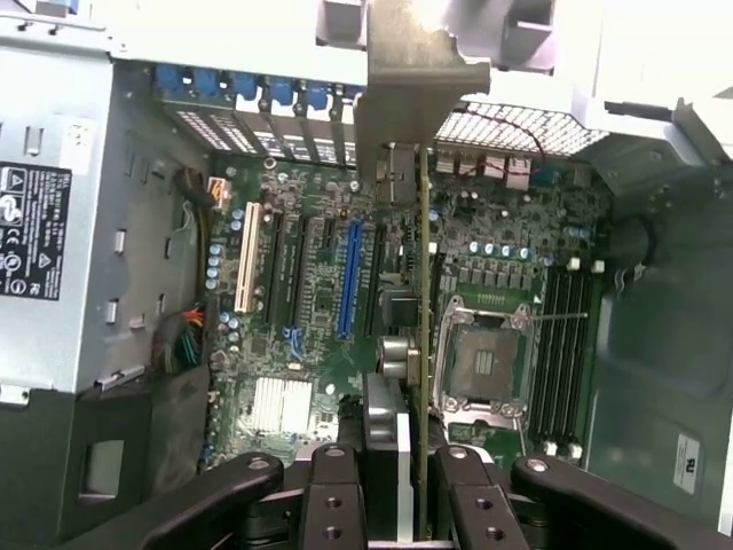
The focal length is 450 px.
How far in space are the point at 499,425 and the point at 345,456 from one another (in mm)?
284

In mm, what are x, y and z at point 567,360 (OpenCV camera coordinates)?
(164, 65, 365)

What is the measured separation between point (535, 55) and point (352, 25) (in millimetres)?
158

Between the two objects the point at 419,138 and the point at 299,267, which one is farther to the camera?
the point at 299,267

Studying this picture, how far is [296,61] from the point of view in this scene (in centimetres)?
21.4

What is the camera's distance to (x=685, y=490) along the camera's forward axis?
25.4 cm

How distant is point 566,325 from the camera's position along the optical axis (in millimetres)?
365

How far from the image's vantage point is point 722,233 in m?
0.243

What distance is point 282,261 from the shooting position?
0.362m

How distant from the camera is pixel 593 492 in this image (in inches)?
3.51

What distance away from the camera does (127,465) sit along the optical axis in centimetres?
24.0

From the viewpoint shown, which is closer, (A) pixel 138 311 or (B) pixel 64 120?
(B) pixel 64 120

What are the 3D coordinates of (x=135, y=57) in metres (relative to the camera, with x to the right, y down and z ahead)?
(-0.109, -0.106, 0.213)

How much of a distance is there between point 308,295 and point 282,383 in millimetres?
73

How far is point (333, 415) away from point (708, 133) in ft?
0.990

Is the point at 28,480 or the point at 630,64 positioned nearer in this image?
the point at 28,480

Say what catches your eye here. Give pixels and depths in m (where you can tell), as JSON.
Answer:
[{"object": "CPU socket", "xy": [487, 356], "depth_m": 0.365}, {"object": "gpu", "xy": [423, 298]}, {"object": "motherboard", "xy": [310, 345], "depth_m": 0.362}]

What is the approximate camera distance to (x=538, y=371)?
1.196ft
